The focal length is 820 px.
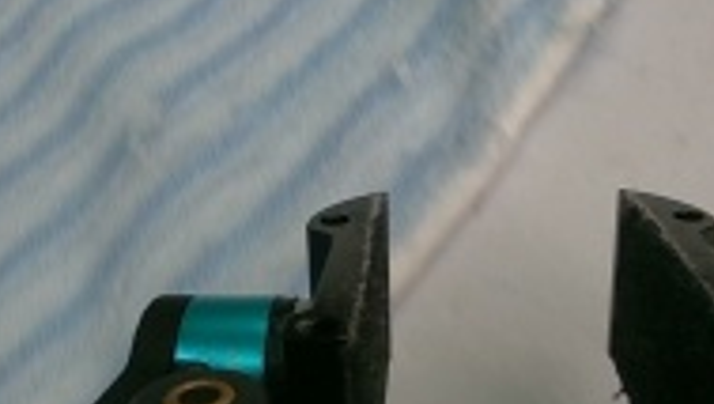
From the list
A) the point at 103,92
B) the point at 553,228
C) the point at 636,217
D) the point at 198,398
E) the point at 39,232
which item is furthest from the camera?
the point at 103,92

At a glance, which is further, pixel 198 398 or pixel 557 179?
pixel 557 179

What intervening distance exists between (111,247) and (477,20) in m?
0.089

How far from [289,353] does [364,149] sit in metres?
0.094

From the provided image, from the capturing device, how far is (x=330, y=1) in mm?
191

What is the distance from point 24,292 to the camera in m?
0.159

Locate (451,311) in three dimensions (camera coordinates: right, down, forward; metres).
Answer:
(0.016, 0.019, 0.138)

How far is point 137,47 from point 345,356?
0.463ft

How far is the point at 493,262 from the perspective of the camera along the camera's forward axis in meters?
0.142

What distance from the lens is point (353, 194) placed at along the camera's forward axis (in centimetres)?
15.7

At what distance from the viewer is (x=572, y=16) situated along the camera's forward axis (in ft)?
0.570

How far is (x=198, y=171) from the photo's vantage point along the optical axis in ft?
0.553

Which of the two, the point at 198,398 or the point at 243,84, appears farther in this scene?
the point at 243,84

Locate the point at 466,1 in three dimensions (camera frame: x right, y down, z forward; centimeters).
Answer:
(2.5, -4.4, 18.3)

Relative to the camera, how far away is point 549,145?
15.5cm

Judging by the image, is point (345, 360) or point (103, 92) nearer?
point (345, 360)

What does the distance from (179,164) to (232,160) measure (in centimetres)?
1.1

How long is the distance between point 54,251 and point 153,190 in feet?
0.072

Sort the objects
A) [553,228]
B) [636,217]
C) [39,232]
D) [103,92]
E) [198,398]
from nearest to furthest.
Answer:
1. [198,398]
2. [636,217]
3. [553,228]
4. [39,232]
5. [103,92]

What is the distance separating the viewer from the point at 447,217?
15.0cm

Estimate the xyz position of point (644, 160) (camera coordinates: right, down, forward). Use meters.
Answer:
(0.053, -0.008, 0.149)

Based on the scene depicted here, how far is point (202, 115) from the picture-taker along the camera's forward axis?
7.01 inches

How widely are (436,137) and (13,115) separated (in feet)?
0.316
